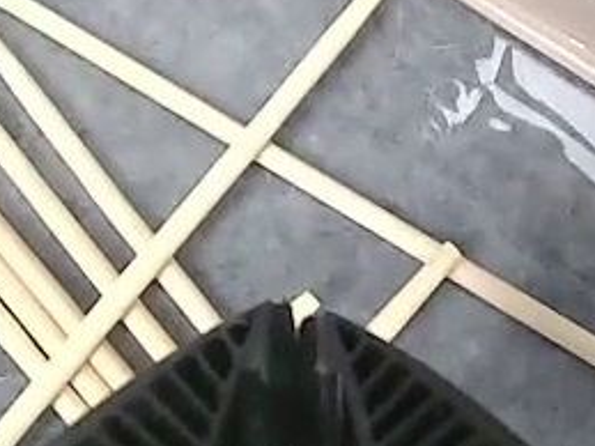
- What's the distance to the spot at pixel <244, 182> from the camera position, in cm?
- 23.4 centimetres.
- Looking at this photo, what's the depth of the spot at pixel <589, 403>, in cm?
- 21.5 centimetres.
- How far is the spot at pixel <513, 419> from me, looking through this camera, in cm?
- 21.6 centimetres.
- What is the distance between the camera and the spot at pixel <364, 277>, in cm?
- 22.6 centimetres.
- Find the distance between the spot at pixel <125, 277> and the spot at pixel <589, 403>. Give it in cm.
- 10.1 centimetres.
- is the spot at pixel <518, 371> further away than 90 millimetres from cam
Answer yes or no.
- Yes.
